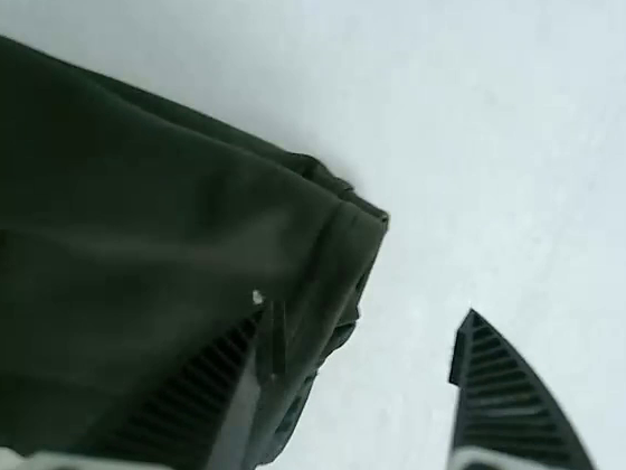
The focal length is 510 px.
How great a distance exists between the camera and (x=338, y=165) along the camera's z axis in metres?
0.204

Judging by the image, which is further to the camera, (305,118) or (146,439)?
(305,118)

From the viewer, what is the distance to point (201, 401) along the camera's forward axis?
0.306ft

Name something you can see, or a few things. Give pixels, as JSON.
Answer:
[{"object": "dark shirt", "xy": [113, 260]}]

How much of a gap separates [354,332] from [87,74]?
0.146 metres

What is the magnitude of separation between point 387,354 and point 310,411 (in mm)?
42

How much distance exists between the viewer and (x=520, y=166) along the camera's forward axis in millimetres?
214

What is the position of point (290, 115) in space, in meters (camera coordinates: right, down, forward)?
(-0.009, -0.047, 0.200)

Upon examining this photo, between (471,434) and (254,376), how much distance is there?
4.7cm

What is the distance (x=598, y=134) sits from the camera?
0.709 feet

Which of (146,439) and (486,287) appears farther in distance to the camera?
(486,287)

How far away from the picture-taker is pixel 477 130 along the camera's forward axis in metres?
0.210

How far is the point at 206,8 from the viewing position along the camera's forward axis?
0.622 ft

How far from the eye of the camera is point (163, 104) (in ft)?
0.621

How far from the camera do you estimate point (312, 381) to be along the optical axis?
213 millimetres

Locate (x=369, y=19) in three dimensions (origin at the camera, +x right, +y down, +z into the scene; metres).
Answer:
(0.022, -0.082, 0.197)

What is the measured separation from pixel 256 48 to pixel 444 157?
0.283ft
